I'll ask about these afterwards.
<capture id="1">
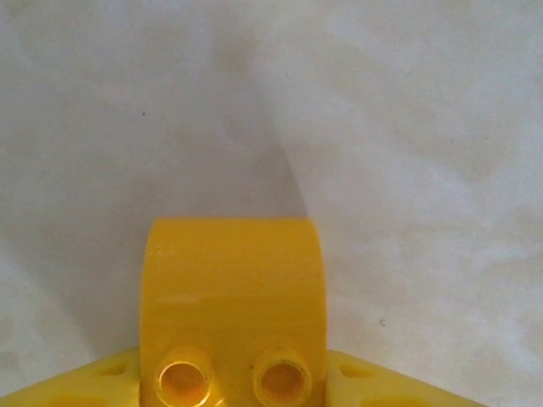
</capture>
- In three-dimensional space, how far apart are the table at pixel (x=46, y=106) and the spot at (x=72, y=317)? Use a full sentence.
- The table at pixel (x=46, y=106) and the spot at (x=72, y=317) sit about 4.4 centimeters from each other.
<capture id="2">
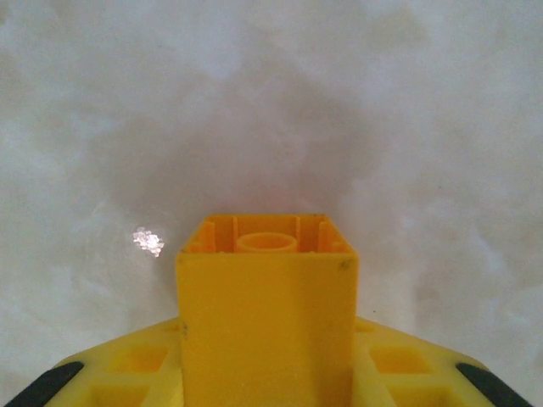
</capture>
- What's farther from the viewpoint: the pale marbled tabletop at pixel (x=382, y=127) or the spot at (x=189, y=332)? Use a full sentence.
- Between the pale marbled tabletop at pixel (x=382, y=127) and the spot at (x=189, y=332), the object deeper in the scene is the pale marbled tabletop at pixel (x=382, y=127).
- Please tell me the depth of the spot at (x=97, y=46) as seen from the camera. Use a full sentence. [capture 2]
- Measured from the camera, the spot at (x=97, y=46) is 8.1 centimeters away.
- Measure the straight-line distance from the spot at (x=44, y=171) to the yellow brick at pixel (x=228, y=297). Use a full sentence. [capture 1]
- The distance separating the spot at (x=44, y=171) and the yellow brick at pixel (x=228, y=297) is roughly 4.7 centimeters.
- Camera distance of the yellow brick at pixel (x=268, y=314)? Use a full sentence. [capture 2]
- Along the camera's viewing axis, the yellow brick at pixel (x=268, y=314) is 6.3 centimeters out.
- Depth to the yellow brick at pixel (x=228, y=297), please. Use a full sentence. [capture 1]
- The photo places the yellow brick at pixel (x=228, y=297) at a depth of 7.2 centimeters.
